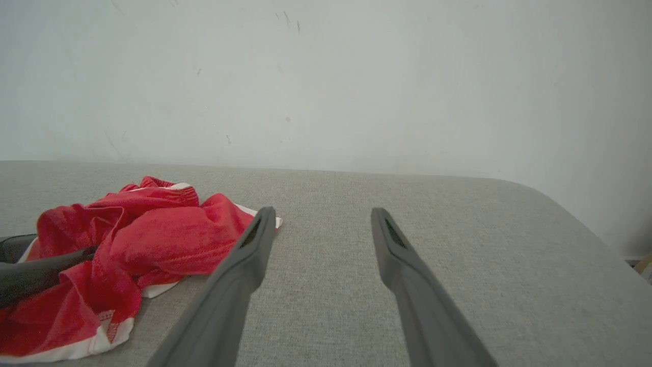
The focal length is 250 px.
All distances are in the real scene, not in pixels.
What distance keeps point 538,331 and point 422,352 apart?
0.186m

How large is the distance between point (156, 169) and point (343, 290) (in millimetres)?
347

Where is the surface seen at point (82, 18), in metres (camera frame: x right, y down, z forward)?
(-0.405, -0.308, 0.388)

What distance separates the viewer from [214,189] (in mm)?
324

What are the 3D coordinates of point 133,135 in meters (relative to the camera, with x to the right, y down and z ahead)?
(-0.401, -0.140, 0.511)

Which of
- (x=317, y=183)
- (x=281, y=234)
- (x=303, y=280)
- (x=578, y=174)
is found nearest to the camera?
(x=303, y=280)

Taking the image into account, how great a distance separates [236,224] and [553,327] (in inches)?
10.37

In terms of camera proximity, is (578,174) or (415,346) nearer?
(415,346)

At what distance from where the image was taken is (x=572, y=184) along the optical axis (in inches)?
19.71

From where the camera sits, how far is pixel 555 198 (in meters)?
0.523

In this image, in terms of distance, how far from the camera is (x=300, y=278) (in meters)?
0.207

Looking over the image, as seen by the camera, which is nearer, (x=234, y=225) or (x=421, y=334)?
(x=421, y=334)

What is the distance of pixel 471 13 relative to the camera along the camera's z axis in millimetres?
351

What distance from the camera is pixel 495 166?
1.616 feet

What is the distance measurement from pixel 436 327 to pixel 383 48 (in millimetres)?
432

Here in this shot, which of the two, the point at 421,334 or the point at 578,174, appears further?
the point at 578,174

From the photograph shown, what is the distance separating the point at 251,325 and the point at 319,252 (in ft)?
0.279

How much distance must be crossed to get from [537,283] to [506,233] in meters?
0.069

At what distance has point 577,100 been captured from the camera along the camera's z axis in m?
0.407

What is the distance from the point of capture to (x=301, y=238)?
24.8 cm

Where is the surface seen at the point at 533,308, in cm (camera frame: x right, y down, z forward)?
(16.6, 8.4, 19.2)

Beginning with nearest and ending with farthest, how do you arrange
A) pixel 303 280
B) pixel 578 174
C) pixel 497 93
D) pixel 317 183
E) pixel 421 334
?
pixel 421 334 → pixel 303 280 → pixel 317 183 → pixel 497 93 → pixel 578 174

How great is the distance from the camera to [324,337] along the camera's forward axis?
16.9 centimetres
